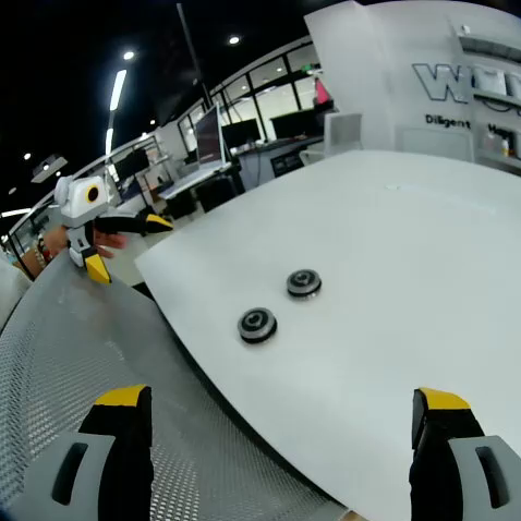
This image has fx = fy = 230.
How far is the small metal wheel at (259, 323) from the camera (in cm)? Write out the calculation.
Physical size ~ 4.1 cm
Endpoints: (240, 333), (273, 316)
Size in pixels = sqrt((273 - 240)**2 + (333 - 316)**2) = 37 px
Distance = focal length * physical size / size in pixels = 230 * 4.1 / 37 = 25.5 cm
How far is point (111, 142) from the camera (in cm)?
320.3
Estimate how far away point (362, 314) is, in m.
0.24
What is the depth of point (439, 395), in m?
0.08
